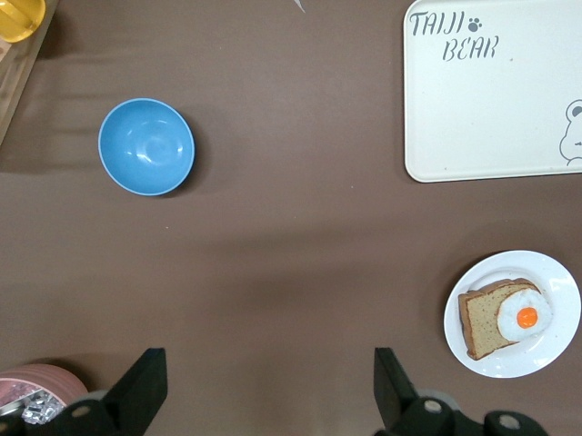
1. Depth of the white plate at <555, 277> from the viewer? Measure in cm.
55.8 cm
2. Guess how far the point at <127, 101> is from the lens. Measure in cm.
48.2 cm
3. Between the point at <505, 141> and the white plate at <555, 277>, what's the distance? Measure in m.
0.233 m
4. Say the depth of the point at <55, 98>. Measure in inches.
20.7 in
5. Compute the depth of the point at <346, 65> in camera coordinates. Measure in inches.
20.5 in
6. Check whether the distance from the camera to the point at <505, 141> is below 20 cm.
no
